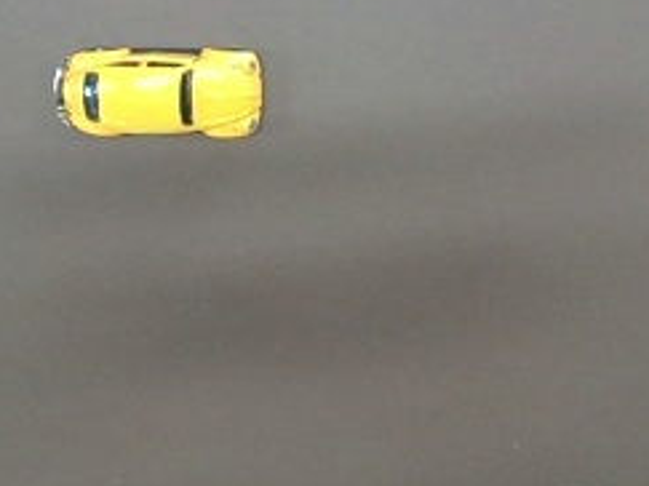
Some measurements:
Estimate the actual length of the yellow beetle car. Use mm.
109 millimeters.
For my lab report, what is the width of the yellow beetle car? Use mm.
44 millimeters.
